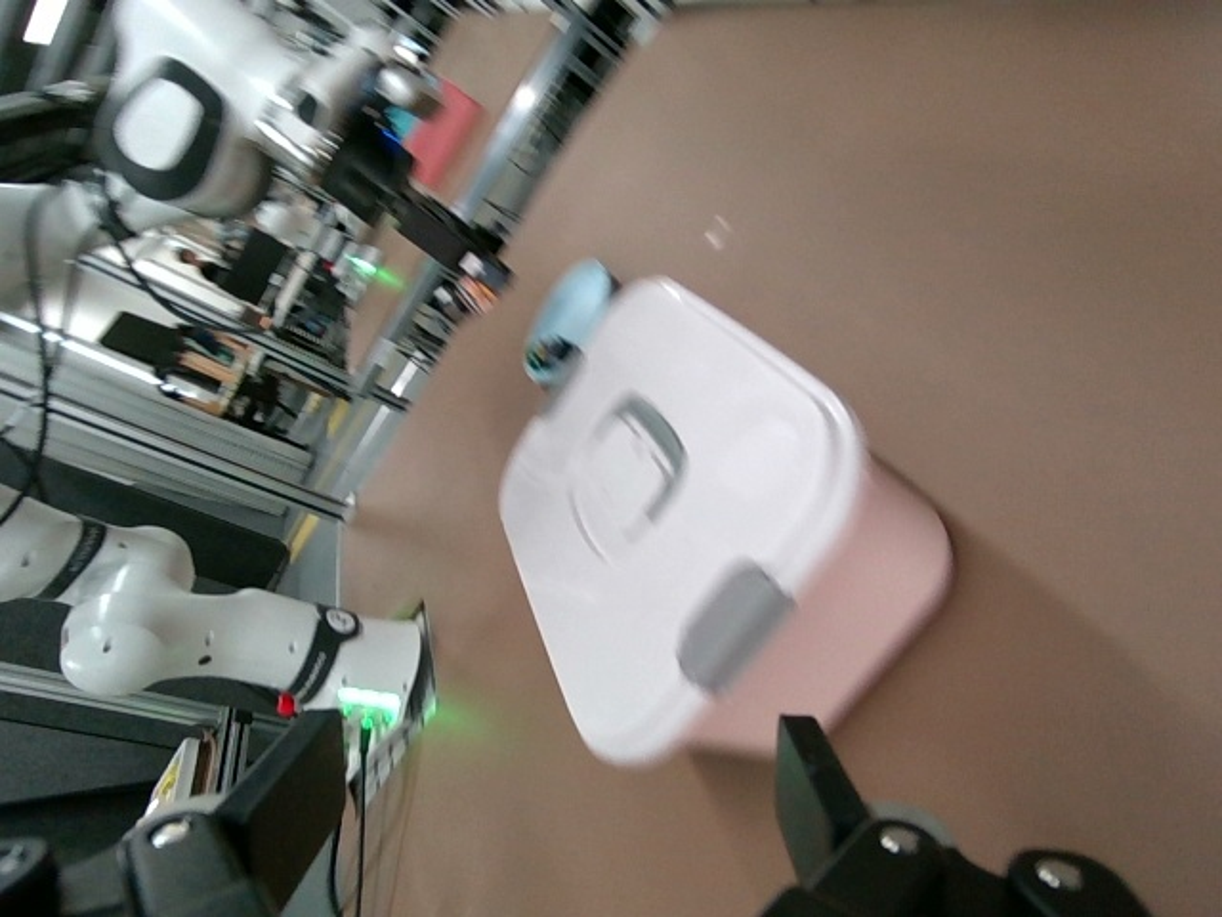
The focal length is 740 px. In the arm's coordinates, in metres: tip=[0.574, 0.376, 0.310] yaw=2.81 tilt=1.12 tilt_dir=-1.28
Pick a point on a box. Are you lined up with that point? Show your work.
Box: at (703, 530)
Spot straight below the gripper: (1149, 892)
Offset right in the picture ≈ -0.088 m
Offset up in the picture ≈ 0.170 m
Picture right, in the arm's axes = (cos(yaw), sin(yaw)) = (cos(2.81), sin(2.81)) = (-0.946, 0.326)
Picture up, in the arm's axes = (-sin(yaw), cos(yaw)) = (-0.326, -0.946)
Move = offset right × picture right + offset up × picture up = -0.088 × (-0.946, 0.326) + 0.170 × (-0.326, -0.946) = (0.028, -0.190) m
Target = tip + move = (0.574, 0.376) + (0.028, -0.190) = (0.602, 0.186) m
Length of the move = √(0.028² + (-0.190)²) = 0.192 m
Lined up (within 0.02 m)? 0.192 ≥ 0.02, so no
